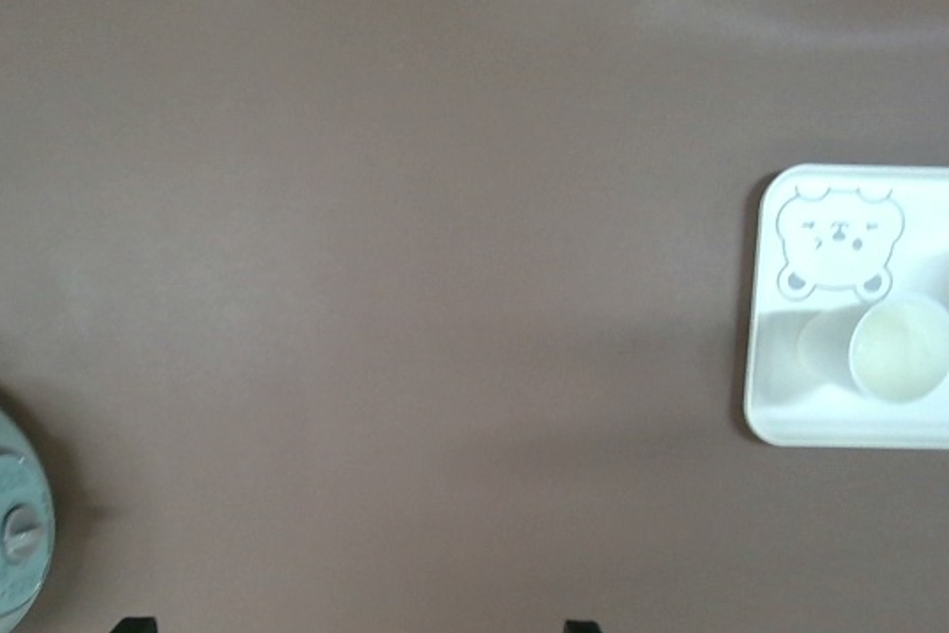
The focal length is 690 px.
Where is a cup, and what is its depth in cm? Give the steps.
Position in the image: (886, 350)
Edge pixels: (870, 307), (891, 402)
Apparent span = sqrt((891 - 870)^2 + (402 - 307)^2) = 97 px
Physical span: about 6.8 cm
Distance from the camera = focal length * physical span / apparent span = 690 * 6.8 / 97 = 48.4 cm
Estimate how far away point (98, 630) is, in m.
0.585
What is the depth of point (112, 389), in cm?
56.1
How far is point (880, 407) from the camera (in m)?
0.559
